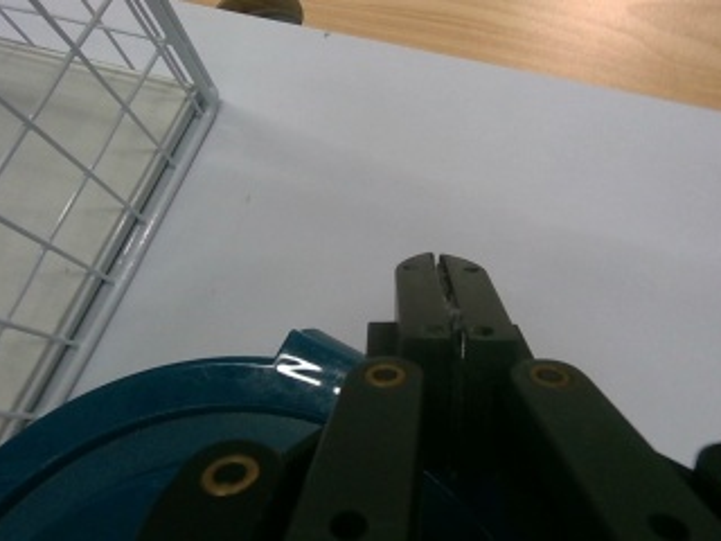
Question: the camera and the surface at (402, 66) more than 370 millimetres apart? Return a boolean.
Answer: False

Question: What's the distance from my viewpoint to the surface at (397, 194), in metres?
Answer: Around 0.190 metres

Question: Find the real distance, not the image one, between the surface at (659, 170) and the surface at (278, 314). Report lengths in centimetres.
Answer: Around 15.4 centimetres

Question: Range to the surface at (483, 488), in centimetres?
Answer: Around 8.0 centimetres

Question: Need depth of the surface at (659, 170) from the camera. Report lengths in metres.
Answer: Around 0.180 metres

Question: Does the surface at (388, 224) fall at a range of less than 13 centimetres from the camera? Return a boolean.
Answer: False

